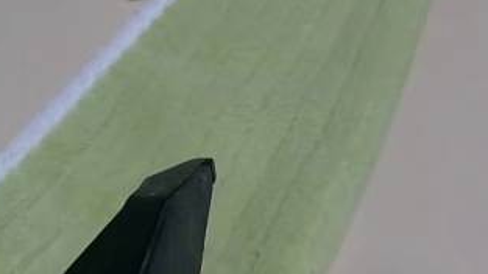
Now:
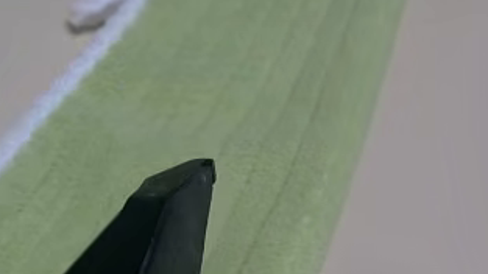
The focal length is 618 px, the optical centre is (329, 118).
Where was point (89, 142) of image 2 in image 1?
[145, 91]
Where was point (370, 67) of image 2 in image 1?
[407, 31]
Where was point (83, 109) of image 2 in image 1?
[140, 62]
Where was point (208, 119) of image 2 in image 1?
[253, 73]
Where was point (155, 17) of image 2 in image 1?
out of view
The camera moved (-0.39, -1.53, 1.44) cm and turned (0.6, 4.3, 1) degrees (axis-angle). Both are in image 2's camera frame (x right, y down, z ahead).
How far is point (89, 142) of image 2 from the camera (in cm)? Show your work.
In image 1: (145, 91)
Lens distortion: small
With the camera's turn undone = (145, 91) rotated by (-0.6, -4.3, -1) degrees = (93, 101)
Parallax in y = 101 - 142 = -41 px
Pixels from centre = 101 - 118 = -17 px
Depth = (focal length * move down - pixels from centre * move ahead) / parallax = (618 * (-1.53) - (-17) * 1.44) / (-41) = (-945.54 - (-24.48)) / (-41) = -921.06 / (-41) = 22.5 cm
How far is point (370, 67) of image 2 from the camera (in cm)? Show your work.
In image 1: (407, 31)
Lens distortion: small
With the camera's turn undone = (407, 31) rotated by (-0.6, -4.3, -1) degrees = (359, 37)
Parallax in y = 37 - 67 = -30 px
Pixels from centre = 37 - 118 = -81 px
Depth = (focal length * move down - pixels from centre * move ahead) / parallax = (618 * (-1.53) - (-81) * 1.44) / (-30) = (-945.54 - (-116.64)) / (-30) = -828.9 / (-30) = 27.6 cm
